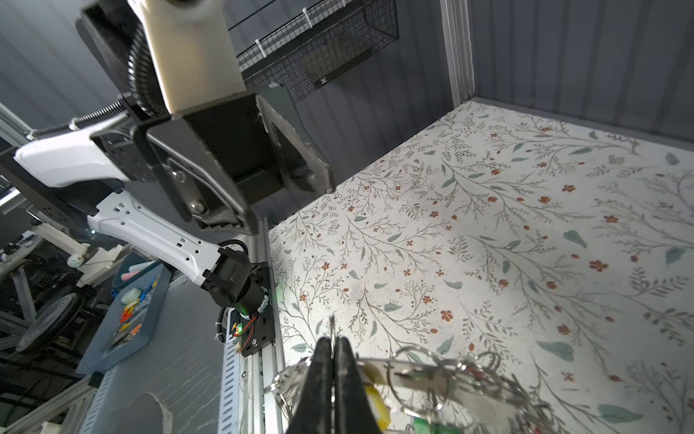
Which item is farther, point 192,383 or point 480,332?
point 192,383

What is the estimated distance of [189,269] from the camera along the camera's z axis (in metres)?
0.426

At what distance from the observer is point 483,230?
427 millimetres

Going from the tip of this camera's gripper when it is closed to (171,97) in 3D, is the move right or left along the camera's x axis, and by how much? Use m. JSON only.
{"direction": "left", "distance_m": 0.097}

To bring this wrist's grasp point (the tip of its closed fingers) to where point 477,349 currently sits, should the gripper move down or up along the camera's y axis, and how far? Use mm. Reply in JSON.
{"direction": "down", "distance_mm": 119}

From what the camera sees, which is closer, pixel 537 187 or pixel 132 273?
pixel 537 187

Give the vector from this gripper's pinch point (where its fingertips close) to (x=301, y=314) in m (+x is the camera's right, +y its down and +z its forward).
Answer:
(-0.064, 0.138, 0.382)

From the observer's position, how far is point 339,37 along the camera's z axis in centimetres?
58.8

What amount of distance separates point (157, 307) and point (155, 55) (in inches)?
30.21

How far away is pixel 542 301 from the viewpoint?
1.054 ft

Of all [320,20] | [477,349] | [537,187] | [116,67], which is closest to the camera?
[116,67]

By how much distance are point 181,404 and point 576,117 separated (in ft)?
3.198

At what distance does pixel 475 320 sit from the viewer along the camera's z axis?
341 mm

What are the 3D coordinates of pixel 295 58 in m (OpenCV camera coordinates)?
(-0.094, -0.348, 0.589)

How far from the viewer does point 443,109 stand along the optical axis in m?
0.802

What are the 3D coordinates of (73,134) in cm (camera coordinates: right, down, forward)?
(-30.8, -8.6, 28.7)

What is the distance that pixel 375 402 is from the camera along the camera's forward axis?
0.158 meters

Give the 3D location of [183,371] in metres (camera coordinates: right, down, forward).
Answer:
(-0.316, 0.314, 0.509)

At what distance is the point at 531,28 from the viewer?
518 millimetres

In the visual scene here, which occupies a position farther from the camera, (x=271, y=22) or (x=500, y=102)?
(x=500, y=102)

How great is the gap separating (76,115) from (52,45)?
4.96 inches

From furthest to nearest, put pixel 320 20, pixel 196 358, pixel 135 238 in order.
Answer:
pixel 320 20 → pixel 196 358 → pixel 135 238

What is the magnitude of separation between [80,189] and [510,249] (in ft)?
2.199

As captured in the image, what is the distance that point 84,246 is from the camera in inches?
41.20

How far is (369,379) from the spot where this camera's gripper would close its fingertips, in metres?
0.087

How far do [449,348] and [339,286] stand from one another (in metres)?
0.215

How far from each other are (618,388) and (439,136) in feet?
1.820
